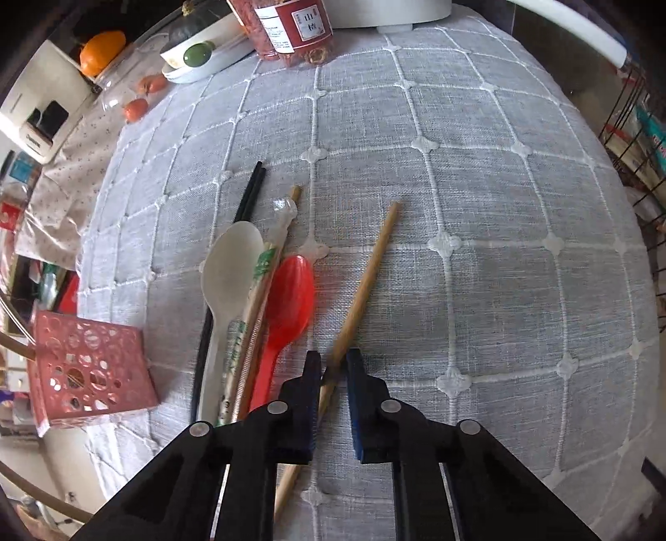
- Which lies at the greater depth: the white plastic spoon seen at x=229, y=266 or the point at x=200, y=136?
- The point at x=200, y=136.
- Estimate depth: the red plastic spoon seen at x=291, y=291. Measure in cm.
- 12.9 cm.
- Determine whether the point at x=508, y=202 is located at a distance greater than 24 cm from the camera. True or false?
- False.
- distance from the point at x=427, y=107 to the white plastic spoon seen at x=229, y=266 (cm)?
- 17.0 cm.
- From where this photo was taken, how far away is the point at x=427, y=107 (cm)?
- 13.8 cm.
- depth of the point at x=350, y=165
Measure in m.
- 0.143 m.
